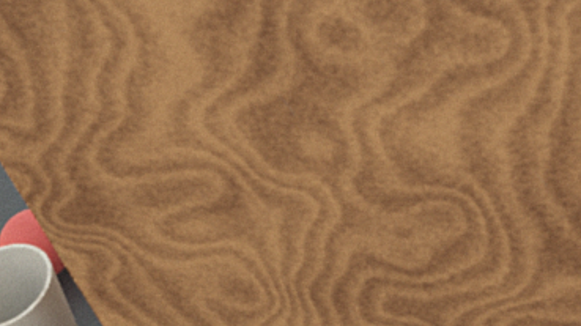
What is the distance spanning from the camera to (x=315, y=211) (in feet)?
1.434

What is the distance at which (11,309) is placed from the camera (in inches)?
35.57

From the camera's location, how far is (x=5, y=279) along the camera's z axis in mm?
887

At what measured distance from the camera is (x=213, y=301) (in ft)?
1.640

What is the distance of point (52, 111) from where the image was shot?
412 mm

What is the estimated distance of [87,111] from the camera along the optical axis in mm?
409
